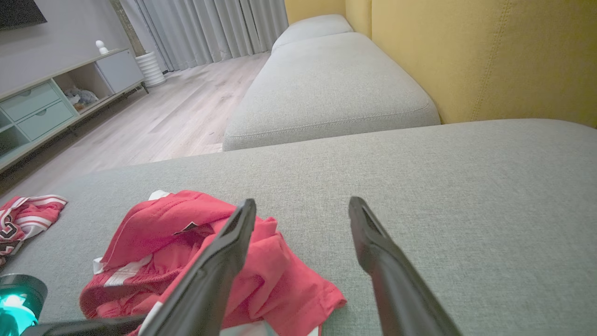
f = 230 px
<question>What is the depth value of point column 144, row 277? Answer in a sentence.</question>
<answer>The camera sees point column 144, row 277 at a depth of 20.8 cm.</answer>
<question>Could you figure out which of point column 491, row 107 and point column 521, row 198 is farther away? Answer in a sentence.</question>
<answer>For point column 491, row 107 versus point column 521, row 198, the deeper object is point column 491, row 107.</answer>
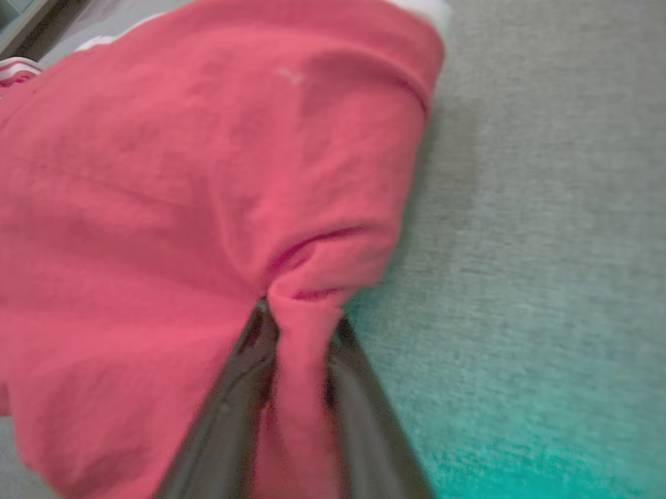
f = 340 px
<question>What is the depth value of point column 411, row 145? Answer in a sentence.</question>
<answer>The camera sees point column 411, row 145 at a depth of 9.5 cm.</answer>
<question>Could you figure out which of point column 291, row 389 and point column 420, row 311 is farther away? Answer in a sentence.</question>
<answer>For point column 291, row 389 versus point column 420, row 311, the deeper object is point column 420, row 311.</answer>
